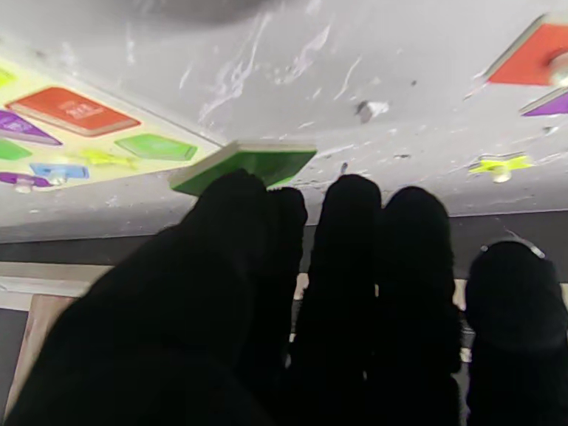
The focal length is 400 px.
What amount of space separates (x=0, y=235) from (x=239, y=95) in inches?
28.66

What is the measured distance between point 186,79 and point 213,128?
0.182 ft

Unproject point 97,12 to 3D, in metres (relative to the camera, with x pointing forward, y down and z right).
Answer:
(0.141, -0.069, -0.065)

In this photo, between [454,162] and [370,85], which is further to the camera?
[454,162]

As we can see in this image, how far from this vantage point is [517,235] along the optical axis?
0.484 meters

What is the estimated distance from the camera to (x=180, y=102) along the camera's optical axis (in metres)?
0.207

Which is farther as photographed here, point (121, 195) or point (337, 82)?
point (121, 195)

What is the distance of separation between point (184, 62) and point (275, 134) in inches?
3.40

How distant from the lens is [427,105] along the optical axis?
0.681ft

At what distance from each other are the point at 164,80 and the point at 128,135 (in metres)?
0.070

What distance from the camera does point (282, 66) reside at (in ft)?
0.570

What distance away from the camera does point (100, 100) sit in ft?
0.658

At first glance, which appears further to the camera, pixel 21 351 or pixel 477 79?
pixel 21 351

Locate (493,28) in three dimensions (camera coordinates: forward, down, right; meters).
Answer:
(0.147, -0.067, 0.075)

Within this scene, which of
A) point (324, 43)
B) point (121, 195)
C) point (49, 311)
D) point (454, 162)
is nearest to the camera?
point (324, 43)

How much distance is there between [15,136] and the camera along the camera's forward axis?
0.798 feet

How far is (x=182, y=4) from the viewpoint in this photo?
136mm

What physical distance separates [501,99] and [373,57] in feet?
0.256

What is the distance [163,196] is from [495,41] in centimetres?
34.0

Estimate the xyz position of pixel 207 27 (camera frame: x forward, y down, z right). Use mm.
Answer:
(148, -67, -28)

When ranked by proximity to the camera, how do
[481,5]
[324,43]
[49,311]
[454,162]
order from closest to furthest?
[481,5] < [324,43] < [454,162] < [49,311]

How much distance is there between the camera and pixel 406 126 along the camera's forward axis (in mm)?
233

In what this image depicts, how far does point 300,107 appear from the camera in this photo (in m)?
0.211
